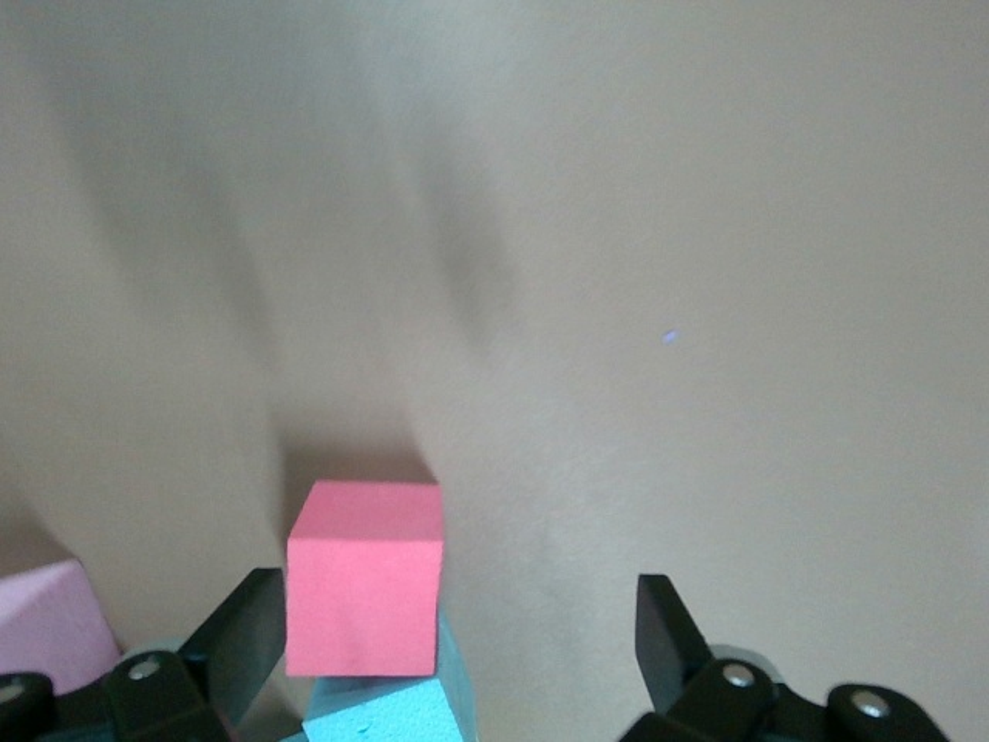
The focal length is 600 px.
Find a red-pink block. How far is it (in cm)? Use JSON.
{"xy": [365, 540], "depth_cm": 21.8}
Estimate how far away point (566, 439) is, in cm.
28.9
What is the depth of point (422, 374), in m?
0.28
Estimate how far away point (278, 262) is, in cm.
26.0
